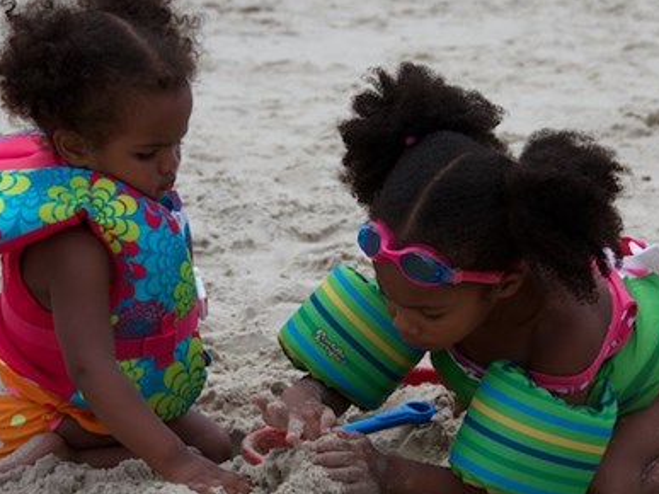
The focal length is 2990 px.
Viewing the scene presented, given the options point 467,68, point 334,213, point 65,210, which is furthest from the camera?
point 467,68

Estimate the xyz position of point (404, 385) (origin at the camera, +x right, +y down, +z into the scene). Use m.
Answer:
(0.20, 0.36, 7.84)

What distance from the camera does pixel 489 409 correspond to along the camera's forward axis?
20.1ft

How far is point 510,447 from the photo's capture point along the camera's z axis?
19.9 ft

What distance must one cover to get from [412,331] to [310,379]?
0.91 meters

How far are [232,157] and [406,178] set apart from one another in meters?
5.14

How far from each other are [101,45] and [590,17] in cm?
903

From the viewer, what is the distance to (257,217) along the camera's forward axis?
1001cm

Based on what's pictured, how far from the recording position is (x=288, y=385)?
7729 millimetres

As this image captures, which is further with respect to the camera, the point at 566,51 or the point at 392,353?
the point at 566,51

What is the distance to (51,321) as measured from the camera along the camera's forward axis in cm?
660

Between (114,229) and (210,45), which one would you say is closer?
(114,229)

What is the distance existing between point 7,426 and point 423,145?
125 centimetres

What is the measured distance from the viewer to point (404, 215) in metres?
5.98

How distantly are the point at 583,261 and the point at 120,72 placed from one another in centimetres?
111

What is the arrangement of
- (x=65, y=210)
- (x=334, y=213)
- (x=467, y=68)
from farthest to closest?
1. (x=467, y=68)
2. (x=334, y=213)
3. (x=65, y=210)

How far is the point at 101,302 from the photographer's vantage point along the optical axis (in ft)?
20.8

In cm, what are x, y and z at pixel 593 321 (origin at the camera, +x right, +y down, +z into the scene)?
(56, 16, 631)

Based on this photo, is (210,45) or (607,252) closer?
(607,252)

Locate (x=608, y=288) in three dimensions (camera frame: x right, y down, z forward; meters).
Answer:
(0.61, 0.09, 6.53)

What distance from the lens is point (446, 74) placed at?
13.1 meters

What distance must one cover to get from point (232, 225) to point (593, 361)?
3.78m

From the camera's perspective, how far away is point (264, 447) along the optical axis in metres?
6.83
